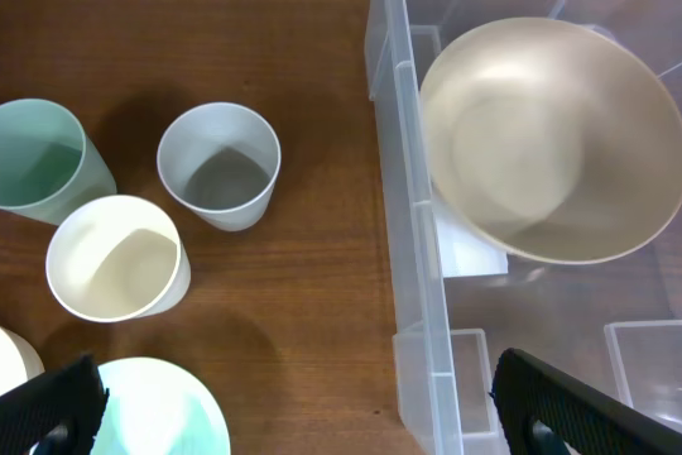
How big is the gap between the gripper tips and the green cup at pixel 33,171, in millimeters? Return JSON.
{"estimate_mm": 306}
